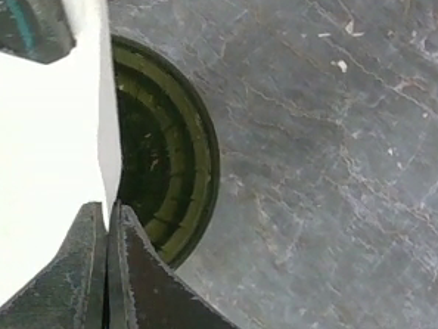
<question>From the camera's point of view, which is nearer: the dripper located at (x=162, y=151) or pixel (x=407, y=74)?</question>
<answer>dripper located at (x=162, y=151)</answer>
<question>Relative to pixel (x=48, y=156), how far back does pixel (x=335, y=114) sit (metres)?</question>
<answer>0.274</answer>
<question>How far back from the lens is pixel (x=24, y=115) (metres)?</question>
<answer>0.158</answer>
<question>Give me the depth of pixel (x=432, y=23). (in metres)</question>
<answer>0.439</answer>
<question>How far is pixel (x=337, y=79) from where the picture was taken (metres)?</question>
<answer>0.431</answer>
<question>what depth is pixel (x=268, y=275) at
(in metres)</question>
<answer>0.431</answer>
